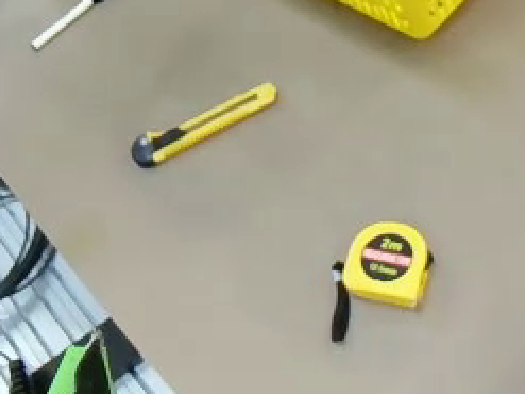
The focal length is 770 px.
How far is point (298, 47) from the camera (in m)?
0.727
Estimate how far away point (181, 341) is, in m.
0.579
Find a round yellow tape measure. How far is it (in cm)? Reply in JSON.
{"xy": [387, 260], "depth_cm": 54.6}
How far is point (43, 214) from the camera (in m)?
0.700
